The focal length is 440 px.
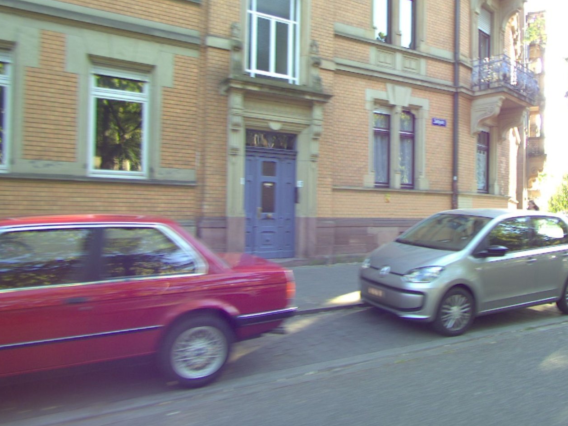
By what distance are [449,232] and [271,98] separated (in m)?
4.81

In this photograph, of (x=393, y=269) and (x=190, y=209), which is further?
(x=190, y=209)

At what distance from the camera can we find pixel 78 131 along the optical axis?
8421 mm

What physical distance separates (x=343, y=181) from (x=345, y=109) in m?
1.71

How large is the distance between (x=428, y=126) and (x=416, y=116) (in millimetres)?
455

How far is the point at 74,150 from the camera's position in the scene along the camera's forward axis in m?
8.37

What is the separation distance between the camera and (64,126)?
8.30m

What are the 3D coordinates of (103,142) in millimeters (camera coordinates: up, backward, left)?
(2175, -14755, 5740)

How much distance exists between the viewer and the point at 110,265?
4.93 metres

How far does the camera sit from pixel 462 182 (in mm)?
12507

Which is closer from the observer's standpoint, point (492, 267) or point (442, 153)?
point (492, 267)

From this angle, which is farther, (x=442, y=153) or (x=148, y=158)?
(x=442, y=153)

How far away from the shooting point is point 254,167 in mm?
9937

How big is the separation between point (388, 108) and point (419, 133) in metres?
1.13

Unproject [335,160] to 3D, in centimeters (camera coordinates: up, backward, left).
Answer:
(122, -1068, -126)

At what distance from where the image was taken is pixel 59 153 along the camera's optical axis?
27.2 ft

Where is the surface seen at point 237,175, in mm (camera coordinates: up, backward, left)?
(763, -9501, 968)

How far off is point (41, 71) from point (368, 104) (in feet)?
23.0

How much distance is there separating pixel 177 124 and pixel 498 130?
10.2 m

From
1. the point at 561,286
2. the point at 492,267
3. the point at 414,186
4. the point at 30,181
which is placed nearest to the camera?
the point at 492,267

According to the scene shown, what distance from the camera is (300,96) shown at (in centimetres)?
993

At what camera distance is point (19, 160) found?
8069 millimetres

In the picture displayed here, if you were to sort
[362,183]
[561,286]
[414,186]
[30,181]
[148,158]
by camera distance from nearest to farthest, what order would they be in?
1. [561,286]
2. [30,181]
3. [148,158]
4. [362,183]
5. [414,186]
